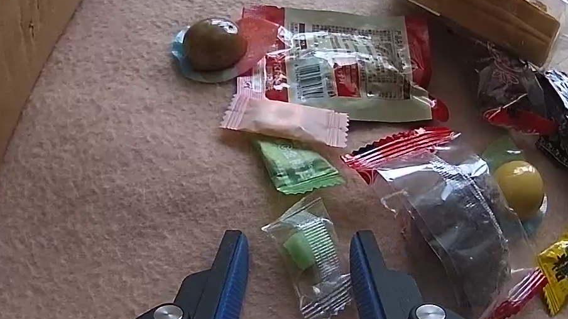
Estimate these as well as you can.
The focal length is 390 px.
Prompt: When the yellow candy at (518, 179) is moved to the brown ball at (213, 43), is the motion up or down in the image?
Response: up

Prompt: The yellow candy stays put; if you carried the brown ball there, would you move it right or left across the image?
Response: right

Prompt: Toward the yellow candy in the image: is the red-and-white packet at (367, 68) moved up or down?
Response: down

Prompt: The brown ball is fixed in place; which horizontal direction should the red-and-white packet be shifted to reach it?
Response: left

Prompt: Does the brown ball stay within the width that fits between gripper fingers opened to 50 millimetres?
Response: yes

